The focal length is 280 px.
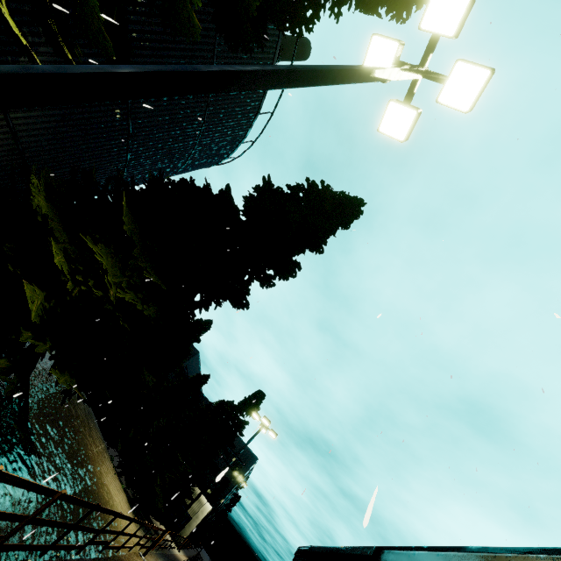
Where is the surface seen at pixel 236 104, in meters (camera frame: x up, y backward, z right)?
(7.46, -11.91, -1.88)

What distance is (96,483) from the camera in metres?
13.5

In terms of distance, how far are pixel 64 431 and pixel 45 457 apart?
4105 millimetres

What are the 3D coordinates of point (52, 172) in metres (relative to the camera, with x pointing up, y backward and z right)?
(3.48, -9.02, -7.35)

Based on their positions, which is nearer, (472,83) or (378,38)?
(472,83)

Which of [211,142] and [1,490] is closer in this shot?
[1,490]

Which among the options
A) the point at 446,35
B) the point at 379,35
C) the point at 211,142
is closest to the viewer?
the point at 446,35

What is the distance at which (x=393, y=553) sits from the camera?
4.61m

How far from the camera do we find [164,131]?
10664 mm

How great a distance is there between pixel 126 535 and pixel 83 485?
314 centimetres

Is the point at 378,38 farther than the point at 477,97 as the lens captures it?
Yes

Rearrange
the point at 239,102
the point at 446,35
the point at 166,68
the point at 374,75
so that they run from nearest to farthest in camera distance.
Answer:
the point at 166,68, the point at 374,75, the point at 446,35, the point at 239,102

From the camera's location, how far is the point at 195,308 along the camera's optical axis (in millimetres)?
11336

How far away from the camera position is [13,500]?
6203 mm

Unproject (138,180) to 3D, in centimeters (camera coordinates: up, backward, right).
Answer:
(475, -1327, -669)

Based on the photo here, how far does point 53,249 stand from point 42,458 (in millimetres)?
7048

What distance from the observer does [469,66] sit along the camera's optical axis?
195 inches

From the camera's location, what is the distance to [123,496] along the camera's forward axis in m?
19.3

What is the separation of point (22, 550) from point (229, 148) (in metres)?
15.9

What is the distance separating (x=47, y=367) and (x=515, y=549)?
19.2m

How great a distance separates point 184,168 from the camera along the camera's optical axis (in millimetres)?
14719

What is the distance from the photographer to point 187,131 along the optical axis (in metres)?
11.4

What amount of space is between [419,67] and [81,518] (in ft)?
43.4
